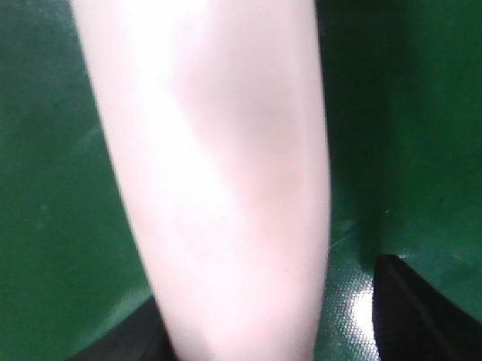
* **alignment offset from the gripper axis to the broom at <225, 176>:** Left: 1.1 cm, then up: 4.5 cm
* **the broom at <225, 176> z-depth:** 7.5 cm
